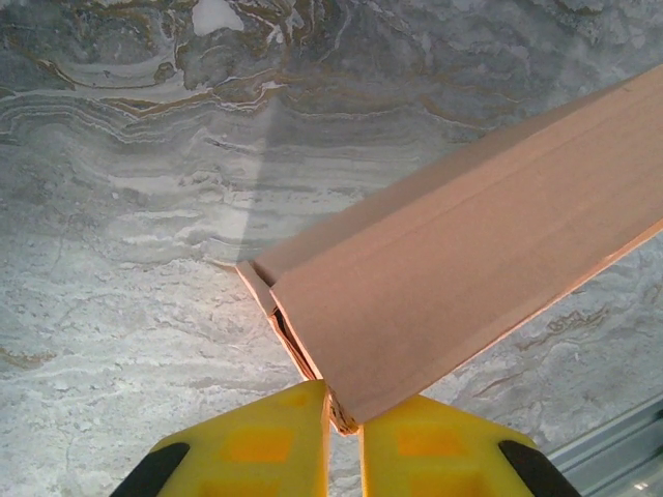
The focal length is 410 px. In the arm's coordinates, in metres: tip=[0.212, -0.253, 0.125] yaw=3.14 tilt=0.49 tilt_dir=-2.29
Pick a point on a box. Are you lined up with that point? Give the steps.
Box: pixel (466, 281)
Going straight down, the gripper lands at: (266, 304)
Gap right in the picture ≈ 0.035 m
Gap up in the picture ≈ 0.026 m
Picture right, in the arm's axes = (cos(yaw), sin(yaw)) = (cos(3.14), sin(3.14)) = (-1.000, 0.002)
Picture up, in the arm's axes = (-sin(yaw), cos(yaw)) = (-0.002, -1.000)
Move = gap right · picture right + gap up · picture up = 0.035 · (-1.000, 0.002) + 0.026 · (-0.002, -1.000) = (-0.035, -0.026) m
New position = tip + move = (0.212, -0.253) + (-0.035, -0.026) = (0.177, -0.279) m
Length of the move = √((-0.035)² + (-0.026)²) = 0.044 m
Lined up (within 0.02 m)? 0.044 ≥ 0.02, so no
